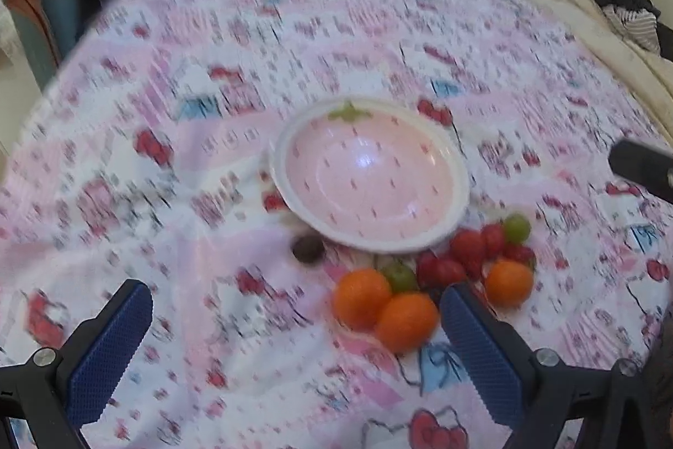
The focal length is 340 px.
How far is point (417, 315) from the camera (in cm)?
20.1
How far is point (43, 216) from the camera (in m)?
0.26
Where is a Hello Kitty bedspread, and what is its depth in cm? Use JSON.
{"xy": [254, 424], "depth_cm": 17.6}
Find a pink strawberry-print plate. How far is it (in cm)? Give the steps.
Position in the image: (368, 172)
Edge pixels: (276, 142), (465, 208)
Apparent span = sqrt((465 - 276)^2 + (208 - 142)^2) = 200 px
True span: about 19.4 cm
Distance = focal length * true span / apparent span = 340 * 19.4 / 200 = 33.0 cm
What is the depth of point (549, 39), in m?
0.60
